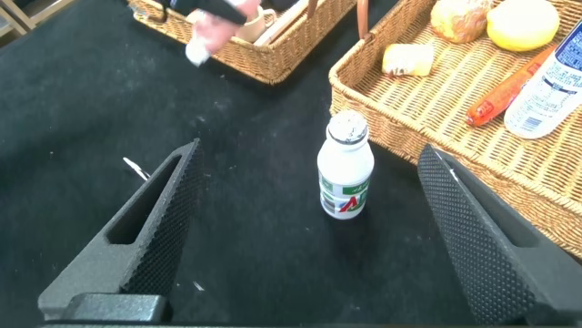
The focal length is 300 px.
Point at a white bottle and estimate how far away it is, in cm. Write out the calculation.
Position in the image: (344, 158)
Edge pixels: (317, 164), (373, 164)
Apparent span = 373 - 317 = 56 px
Physical span ≈ 4.9 cm
Distance from the camera = focal length · physical span / apparent span = 300 · 4.9 / 56 = 26.2 cm
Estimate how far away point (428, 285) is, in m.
0.295
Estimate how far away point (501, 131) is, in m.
0.360
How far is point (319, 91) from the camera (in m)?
0.440
